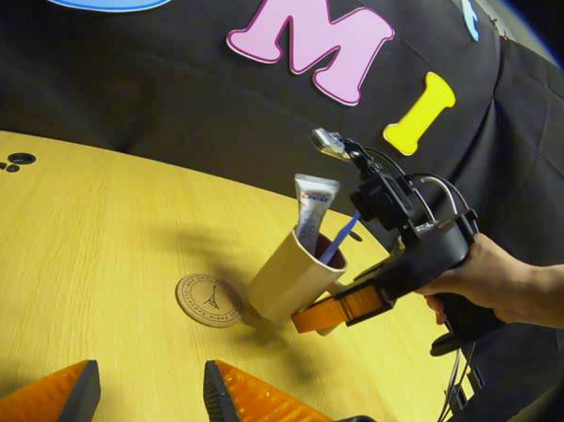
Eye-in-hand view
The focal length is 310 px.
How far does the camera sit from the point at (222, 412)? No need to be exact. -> roughly 9 centimeters
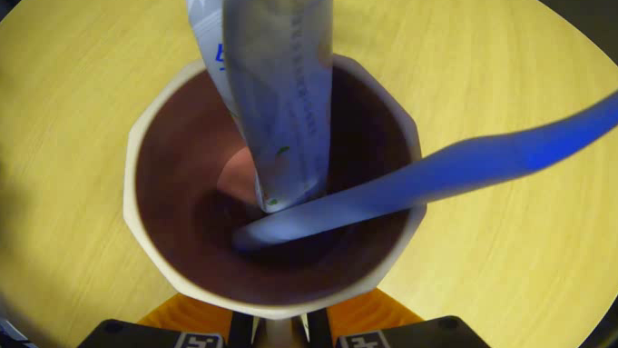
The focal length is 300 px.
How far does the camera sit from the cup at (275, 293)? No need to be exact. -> roughly 7 centimeters
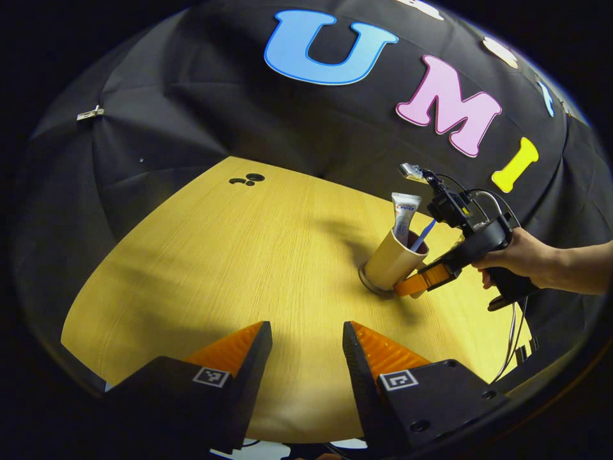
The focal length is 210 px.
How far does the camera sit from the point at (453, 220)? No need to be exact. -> roughly 24 centimeters
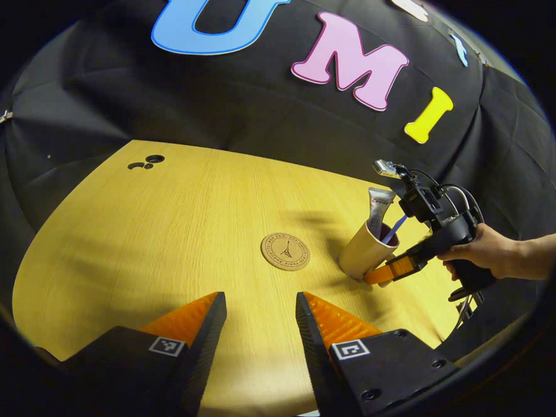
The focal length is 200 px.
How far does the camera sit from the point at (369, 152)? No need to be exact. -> roughly 70 centimeters
